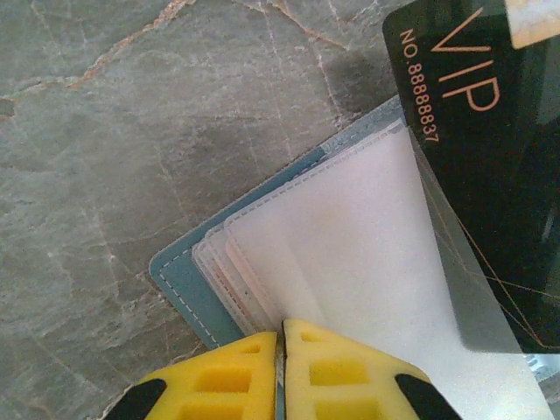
(1) distance camera the surface at (199, 295)
In centimeters, please.
Solution: 9.6
(2) From the camera, how far is the surface at (457, 89) in centimeters?
Solution: 7.1
(3) quick check: the surface at (227, 353) or the surface at (454, 351) closer to cam?
Solution: surface at (227, 353)
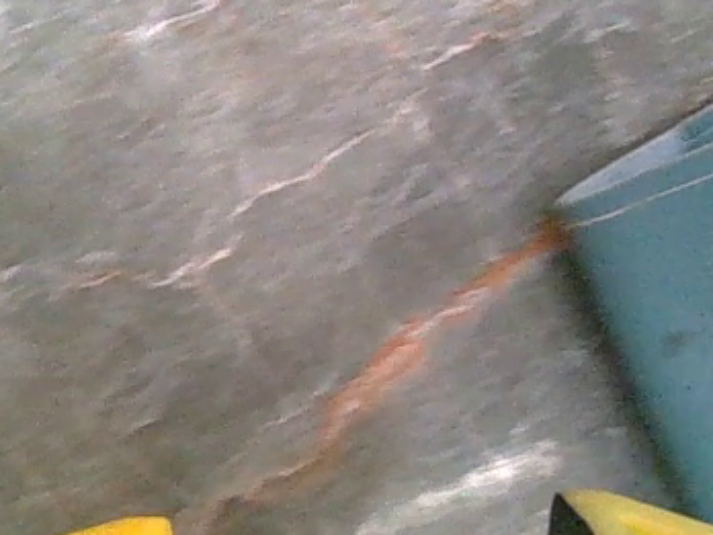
(4) distance camera the surface at (347, 285)
In centimeters, please.
Solution: 11.6
(5) From the camera, how far is the surface at (347, 287) in centimeters?
Solution: 11.6
